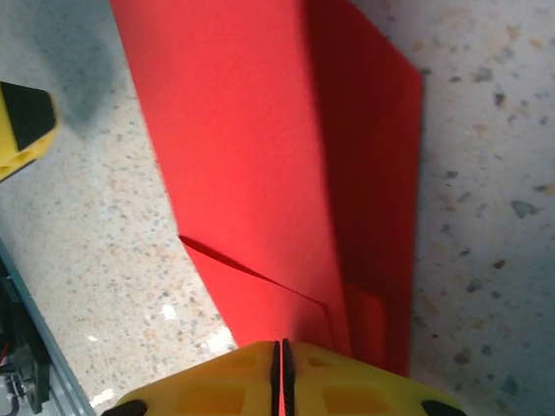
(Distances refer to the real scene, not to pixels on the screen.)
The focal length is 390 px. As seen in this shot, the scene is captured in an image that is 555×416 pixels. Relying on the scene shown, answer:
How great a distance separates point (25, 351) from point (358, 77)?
14.97 inches

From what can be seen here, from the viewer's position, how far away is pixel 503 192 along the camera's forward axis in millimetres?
75

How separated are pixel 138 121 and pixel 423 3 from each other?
0.13 metres

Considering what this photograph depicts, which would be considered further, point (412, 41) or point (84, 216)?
point (84, 216)

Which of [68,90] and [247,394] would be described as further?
[68,90]

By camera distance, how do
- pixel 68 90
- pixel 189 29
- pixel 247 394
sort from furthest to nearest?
pixel 68 90 > pixel 189 29 > pixel 247 394

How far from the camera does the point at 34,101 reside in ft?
0.53

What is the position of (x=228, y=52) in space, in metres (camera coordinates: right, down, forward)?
(-0.010, -0.031, 0.078)

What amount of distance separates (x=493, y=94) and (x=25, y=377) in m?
0.42

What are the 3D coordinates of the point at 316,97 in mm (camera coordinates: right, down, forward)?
(7, -20, 69)

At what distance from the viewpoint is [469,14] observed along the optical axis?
76 millimetres

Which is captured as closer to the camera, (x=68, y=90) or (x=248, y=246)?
(x=248, y=246)

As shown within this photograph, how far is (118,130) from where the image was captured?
0.602 ft

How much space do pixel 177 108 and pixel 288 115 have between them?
4.2cm

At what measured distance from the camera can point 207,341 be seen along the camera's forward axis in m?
0.15

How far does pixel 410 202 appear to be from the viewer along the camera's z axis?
8.4 centimetres

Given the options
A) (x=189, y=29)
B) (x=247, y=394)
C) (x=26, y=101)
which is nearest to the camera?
(x=247, y=394)

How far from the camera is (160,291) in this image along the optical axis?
0.17m

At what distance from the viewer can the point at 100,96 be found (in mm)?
194

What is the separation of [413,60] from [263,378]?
72 millimetres

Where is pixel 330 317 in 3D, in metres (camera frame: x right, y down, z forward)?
(0.011, 0.023, 0.079)

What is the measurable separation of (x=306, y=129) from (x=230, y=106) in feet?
0.07

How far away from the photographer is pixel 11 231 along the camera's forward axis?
14.23 inches
